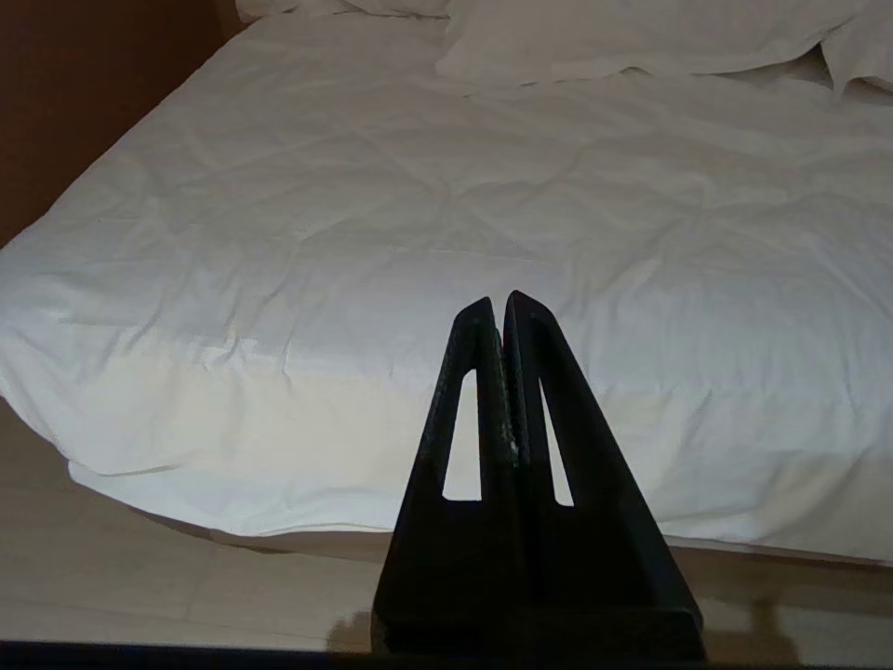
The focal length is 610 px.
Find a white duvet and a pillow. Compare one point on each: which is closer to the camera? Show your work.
White duvet: pixel (769, 238), depth ≈ 65.2 cm
Pillow: pixel (517, 40), depth ≈ 96.7 cm
Comparison: 65.2 < 96.7
Answer: white duvet
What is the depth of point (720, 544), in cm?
65.8
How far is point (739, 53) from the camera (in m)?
0.95
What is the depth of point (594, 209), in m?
0.70
